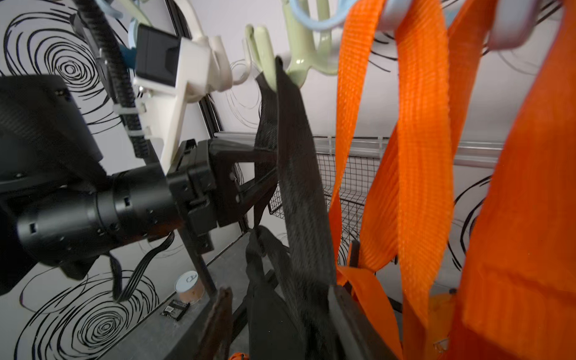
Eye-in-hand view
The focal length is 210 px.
(1) how far between pixel (49, 315) and pixel (200, 320)
Report lengths in inches.
Solution: I get 31.9 inches.
(2) how far between pixel (153, 56) and pixel (224, 322)
Report lengths in inches.
Solution: I get 6.0 inches.
(3) how far between pixel (331, 329) and pixel (247, 197)
Report lengths in inches.
Solution: I get 5.1 inches.
(4) Between pixel (191, 209) and pixel (247, 197), which is further from where the shot was taken?
Solution: Pixel (247, 197) sits farther back.
(5) Who is nearer to the camera, pixel (200, 320) or pixel (153, 56)?
Solution: Pixel (200, 320) is in front.
